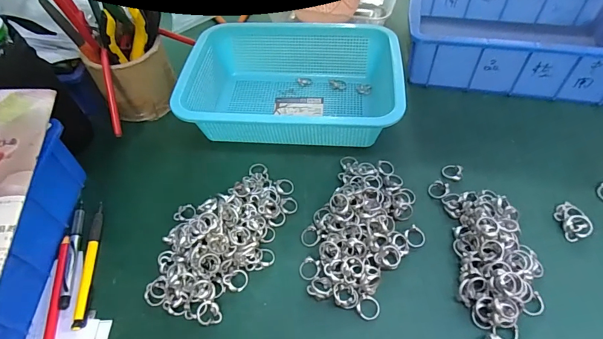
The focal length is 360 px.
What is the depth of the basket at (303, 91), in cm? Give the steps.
Edge pixels: (172, 93), (407, 99)
Real span across the view ≈ 31.1 cm
Apparent span = √((407 − 172)² + (99 − 93)²) = 235 px
Depth = focal length × real span ÷ apparent span = 360 × 31.1 ÷ 235 = 47.6 cm
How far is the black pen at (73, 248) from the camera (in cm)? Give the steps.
Edge pixels: (81, 200), (65, 310)
Real span across the view ≈ 11.7 cm
Apparent span = √((81 − 65)² + (310 − 200)²) = 111 px
Depth = focal length × real span ÷ apparent span = 360 × 11.7 ÷ 111 = 37.9 cm
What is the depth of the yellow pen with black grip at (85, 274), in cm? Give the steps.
Edge pixels: (100, 203), (77, 330)
Real span across the view ≈ 13.4 cm
Apparent span = √((100 − 77)² + (330 − 203)²) = 129 px
Depth = focal length × real span ÷ apparent span = 360 × 13.4 ÷ 129 = 37.4 cm
